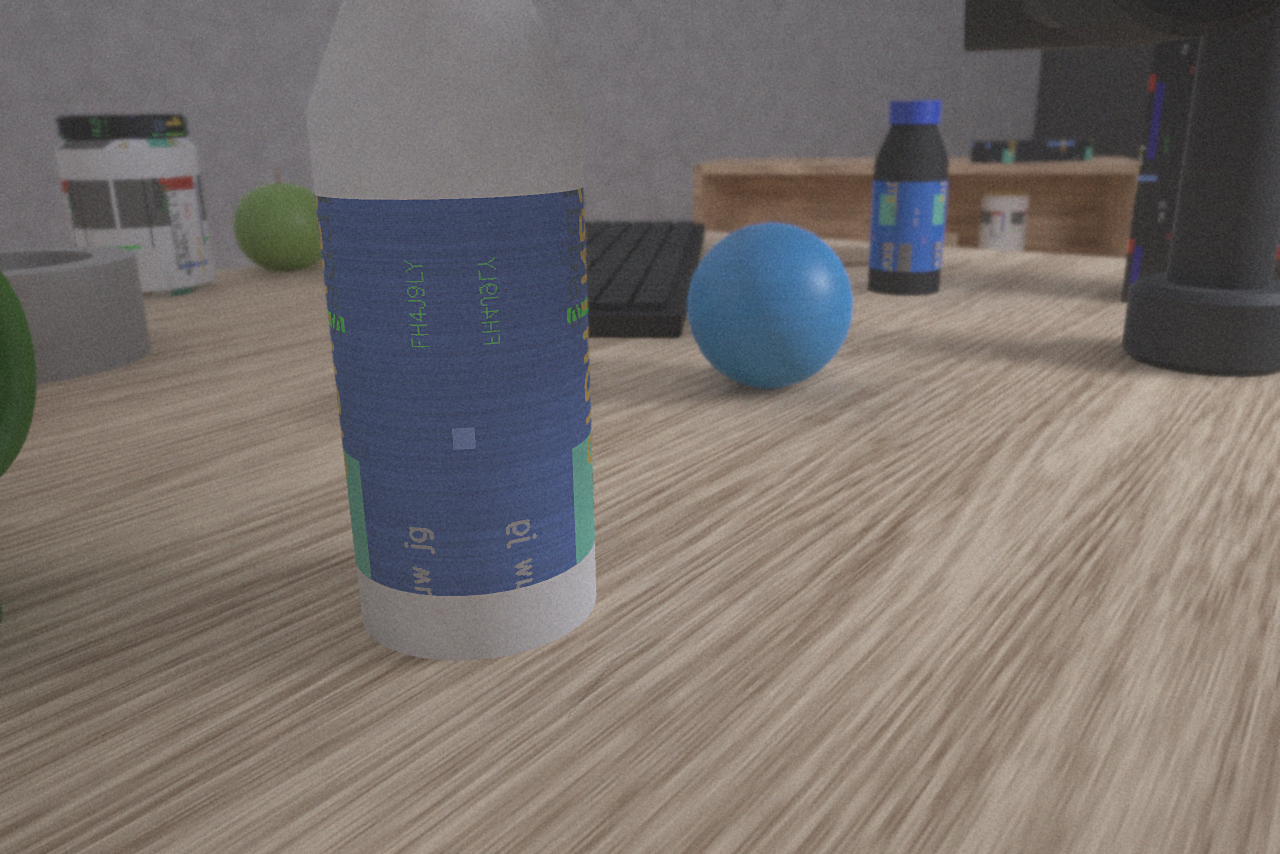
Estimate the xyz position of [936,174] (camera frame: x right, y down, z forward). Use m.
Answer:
(0.177, -0.151, 0.587)

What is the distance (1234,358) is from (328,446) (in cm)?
36.2

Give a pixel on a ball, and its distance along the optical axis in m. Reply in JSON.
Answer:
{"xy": [770, 305], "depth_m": 0.368}

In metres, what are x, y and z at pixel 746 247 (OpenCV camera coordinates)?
(0.041, -0.069, 0.376)

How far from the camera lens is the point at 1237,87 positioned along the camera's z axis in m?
0.392

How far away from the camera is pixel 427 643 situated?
0.674 feet

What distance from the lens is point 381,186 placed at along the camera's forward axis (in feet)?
0.583

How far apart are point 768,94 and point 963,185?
189.8 cm

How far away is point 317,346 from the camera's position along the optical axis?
496mm

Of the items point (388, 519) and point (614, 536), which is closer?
point (388, 519)

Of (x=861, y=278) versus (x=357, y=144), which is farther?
(x=861, y=278)

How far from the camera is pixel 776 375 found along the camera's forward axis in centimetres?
38.4

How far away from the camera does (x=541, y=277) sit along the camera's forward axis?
0.623 ft

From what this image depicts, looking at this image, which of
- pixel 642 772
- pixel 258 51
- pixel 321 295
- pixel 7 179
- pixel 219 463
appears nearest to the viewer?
pixel 642 772

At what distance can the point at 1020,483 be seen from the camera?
0.980 ft

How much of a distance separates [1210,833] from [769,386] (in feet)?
0.843

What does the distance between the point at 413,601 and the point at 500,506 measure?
0.028 metres

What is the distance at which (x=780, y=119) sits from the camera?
142.78 inches
